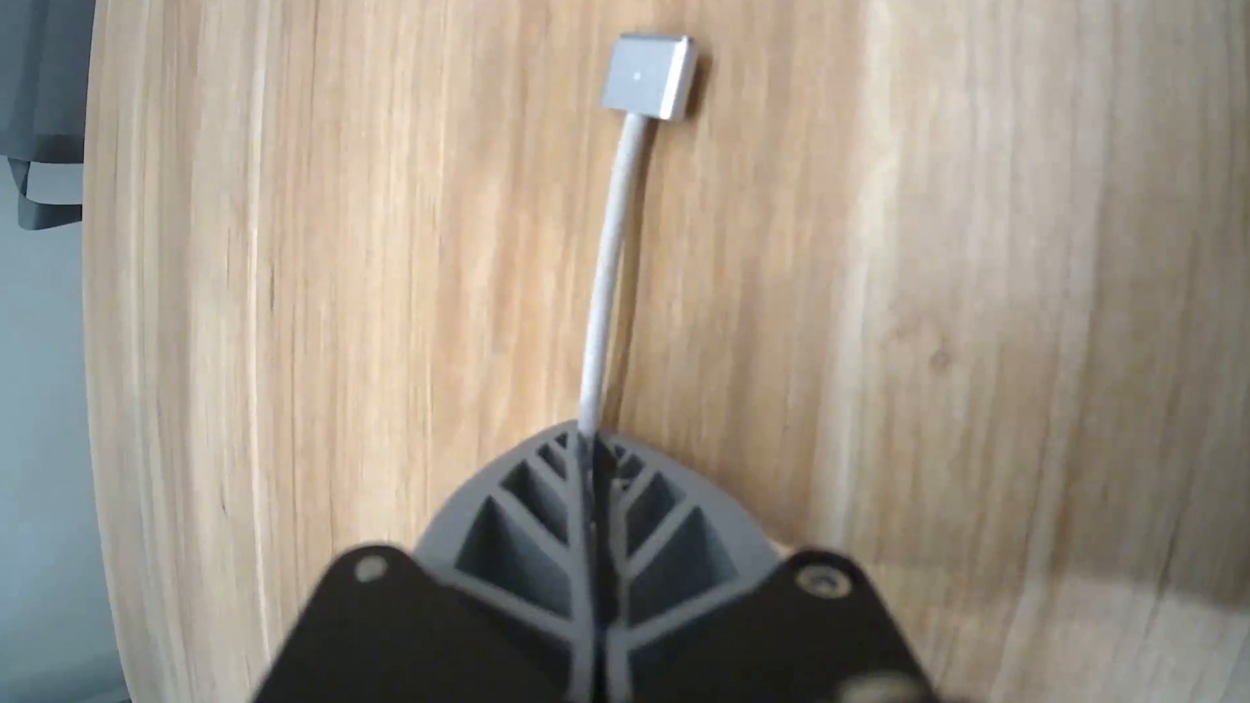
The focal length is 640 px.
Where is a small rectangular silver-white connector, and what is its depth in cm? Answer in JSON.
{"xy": [652, 70], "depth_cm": 10.4}
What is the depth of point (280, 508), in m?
0.207
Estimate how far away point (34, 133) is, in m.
1.149
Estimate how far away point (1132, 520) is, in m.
0.067
